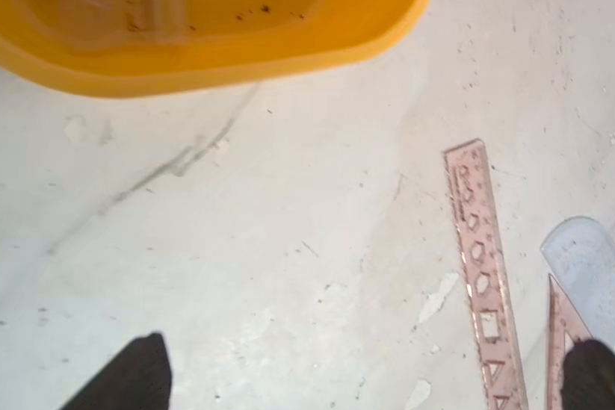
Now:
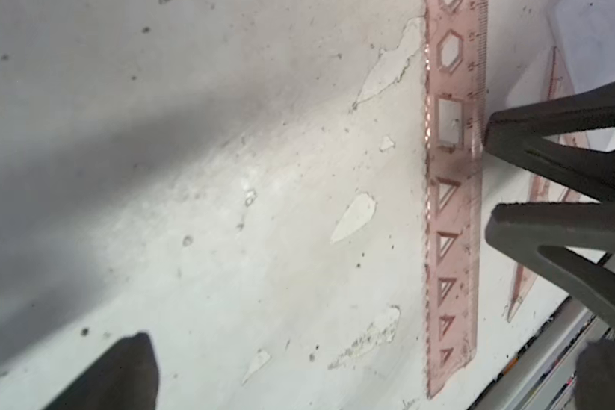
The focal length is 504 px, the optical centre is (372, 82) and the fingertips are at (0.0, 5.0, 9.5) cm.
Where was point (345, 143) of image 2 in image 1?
[410, 349]
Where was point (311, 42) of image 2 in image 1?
[390, 295]
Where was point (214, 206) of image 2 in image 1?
[345, 386]
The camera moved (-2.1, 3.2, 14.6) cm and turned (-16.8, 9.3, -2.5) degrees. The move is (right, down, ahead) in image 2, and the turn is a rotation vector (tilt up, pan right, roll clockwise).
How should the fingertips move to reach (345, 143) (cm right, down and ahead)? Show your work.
In image 1: (410, 349)
Lens distortion: small, but non-square pixels can throw off triangulation
Estimated depth: about 14.5 cm
Right of the camera: about -0.8 cm
Down from the camera: about 1.6 cm
From the fingertips = (right, down, depth) - fingertips = (-0.8, 1.6, 14.5) - (0.0, 5.0, 9.5) = (-0.8, -3.4, 5.0) cm
Between the fingers? no
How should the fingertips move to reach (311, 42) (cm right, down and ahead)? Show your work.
In image 1: (390, 295)
Lens distortion: small, but non-square pixels can throw off triangulation
Estimated depth: about 12.9 cm
Right of the camera = (x - centre x) * depth / focal length = (311 - 372) * 12.9 / 504 = -1.6 cm
Down from the camera = (y - centre y) * depth / focal length = (42 - 82) * 12.9 / 504 = -1.0 cm
From the fingertips = (right, down, depth) - fingertips = (-1.6, -1.0, 12.9) - (0.0, 5.0, 9.5) = (-1.6, -6.0, 3.4) cm
Between the fingers? no
